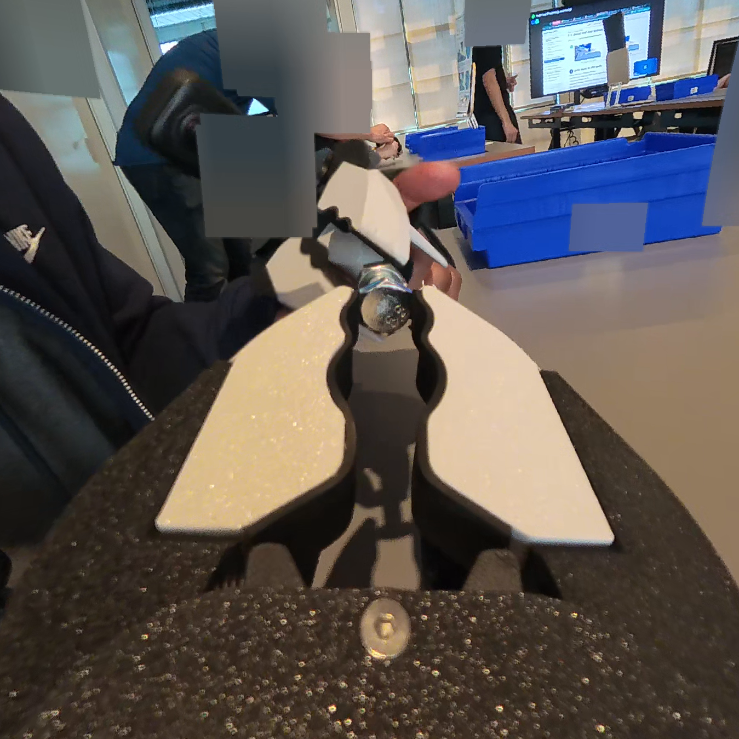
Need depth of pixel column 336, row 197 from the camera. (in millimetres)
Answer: Maybe 194 mm.
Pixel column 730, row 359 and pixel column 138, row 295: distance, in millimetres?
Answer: 441 mm or so.
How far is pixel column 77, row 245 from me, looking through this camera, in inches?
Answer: It's 12.2 in away.
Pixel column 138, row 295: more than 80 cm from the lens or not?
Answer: No.
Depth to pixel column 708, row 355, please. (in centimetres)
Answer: The camera is 29.6 cm from pixel column 708, row 355.
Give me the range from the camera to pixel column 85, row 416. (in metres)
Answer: Close to 0.299 m.
